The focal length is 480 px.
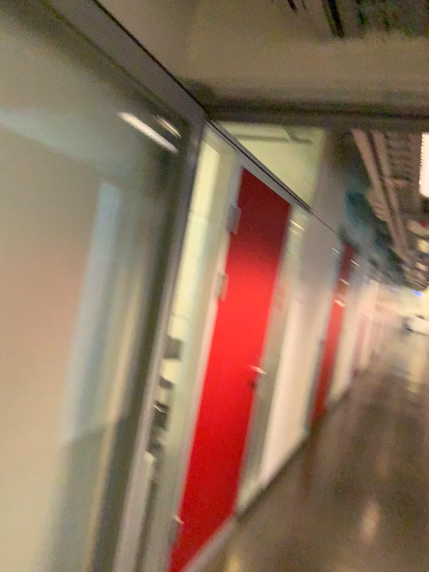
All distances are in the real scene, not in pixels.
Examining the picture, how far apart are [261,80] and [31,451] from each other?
1201mm

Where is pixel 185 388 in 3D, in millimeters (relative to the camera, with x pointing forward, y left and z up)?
(2172, 129, -498)

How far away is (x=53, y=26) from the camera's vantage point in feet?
3.37

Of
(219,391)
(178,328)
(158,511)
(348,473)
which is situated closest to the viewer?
(178,328)

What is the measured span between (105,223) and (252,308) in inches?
68.8

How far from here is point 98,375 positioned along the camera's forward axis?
4.85 feet

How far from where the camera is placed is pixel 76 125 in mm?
1146

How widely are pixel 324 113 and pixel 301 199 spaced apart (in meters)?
2.21

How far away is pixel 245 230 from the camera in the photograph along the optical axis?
2539mm

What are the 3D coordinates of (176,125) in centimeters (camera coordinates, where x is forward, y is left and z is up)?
(138, 11, 45)

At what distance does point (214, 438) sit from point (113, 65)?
2131 mm

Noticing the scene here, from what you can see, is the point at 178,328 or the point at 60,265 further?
the point at 178,328

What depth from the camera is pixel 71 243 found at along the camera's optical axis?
1.20m

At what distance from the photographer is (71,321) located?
4.06 feet

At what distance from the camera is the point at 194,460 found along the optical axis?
98.4 inches

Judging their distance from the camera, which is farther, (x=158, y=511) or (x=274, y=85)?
(x=158, y=511)

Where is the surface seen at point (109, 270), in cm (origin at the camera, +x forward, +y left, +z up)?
(142, 31, 3)

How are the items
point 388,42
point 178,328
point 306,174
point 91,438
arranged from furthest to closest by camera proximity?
point 306,174 > point 178,328 > point 91,438 > point 388,42

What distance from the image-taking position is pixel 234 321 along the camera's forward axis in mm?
2654

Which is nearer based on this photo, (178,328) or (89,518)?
(89,518)

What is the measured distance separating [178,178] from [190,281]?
0.72m

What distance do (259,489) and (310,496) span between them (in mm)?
392

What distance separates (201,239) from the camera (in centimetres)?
206
